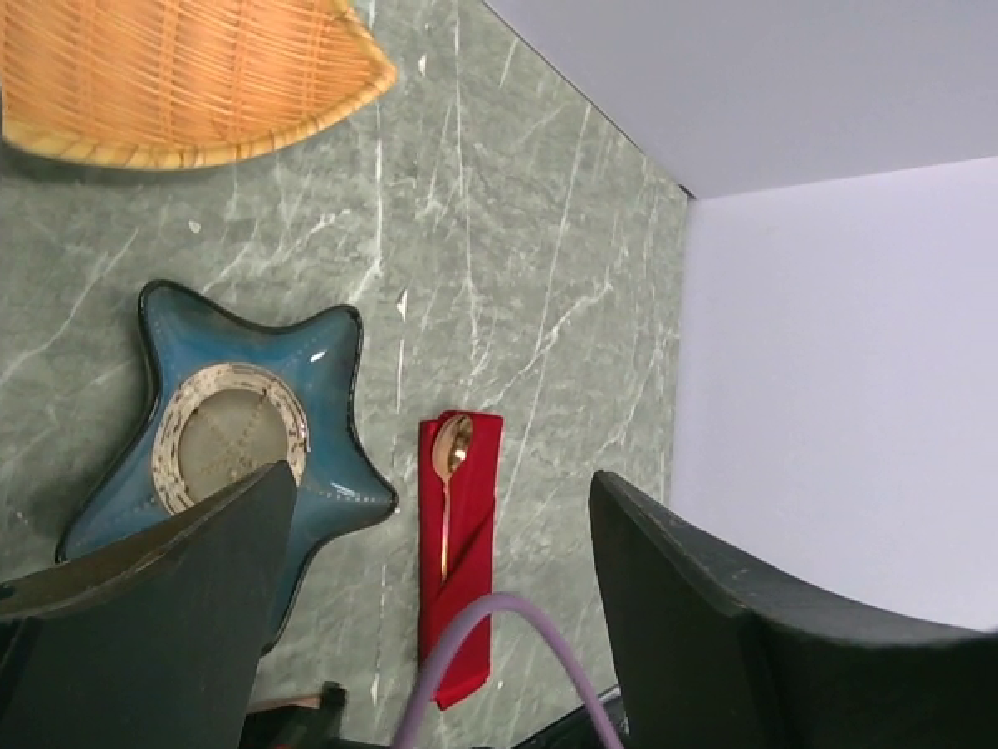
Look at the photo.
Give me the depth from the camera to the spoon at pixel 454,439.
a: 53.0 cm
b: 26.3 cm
a
